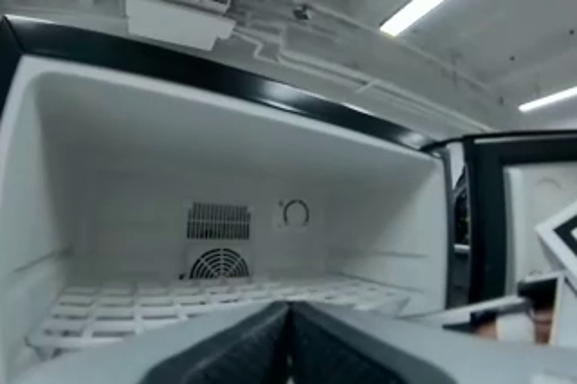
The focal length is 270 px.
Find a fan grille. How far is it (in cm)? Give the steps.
Location: (219, 262)
Opposite edges: (192, 265), (245, 261)
Size in the image = √((245 - 192)² + (265 - 261)²) = 53 px
True size ≈ 6.9 cm
Depth = focal length × true size / size in the image = 270 × 6.9 / 53 = 35.2 cm
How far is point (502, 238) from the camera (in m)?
0.220
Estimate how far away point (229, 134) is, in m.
0.206
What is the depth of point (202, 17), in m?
2.091
